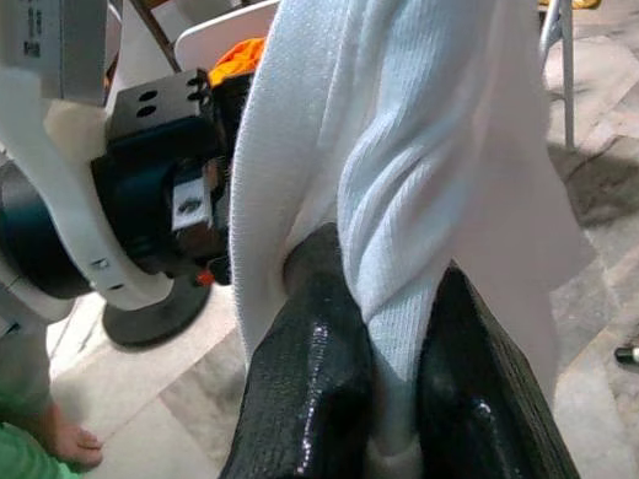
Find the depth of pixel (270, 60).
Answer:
The camera is 0.072 m from pixel (270, 60).
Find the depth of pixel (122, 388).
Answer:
The camera is 1.118 m from pixel (122, 388).
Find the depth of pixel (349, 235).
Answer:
The camera is 0.065 m from pixel (349, 235).
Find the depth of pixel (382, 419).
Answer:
The camera is 0.062 m from pixel (382, 419).
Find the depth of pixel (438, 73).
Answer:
The camera is 0.061 m from pixel (438, 73).
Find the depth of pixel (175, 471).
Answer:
The camera is 0.950 m from pixel (175, 471).
